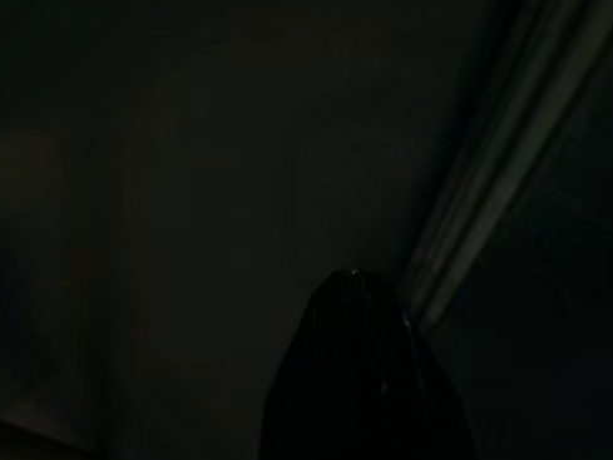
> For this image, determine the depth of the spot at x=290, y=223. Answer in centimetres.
11.2 centimetres
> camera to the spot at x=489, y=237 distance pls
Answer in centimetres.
8.4 centimetres
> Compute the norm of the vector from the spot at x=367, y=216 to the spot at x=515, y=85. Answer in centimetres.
3.7 centimetres
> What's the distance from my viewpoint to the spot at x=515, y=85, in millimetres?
71 millimetres
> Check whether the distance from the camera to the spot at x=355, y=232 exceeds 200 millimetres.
no
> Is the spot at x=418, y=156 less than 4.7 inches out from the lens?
yes
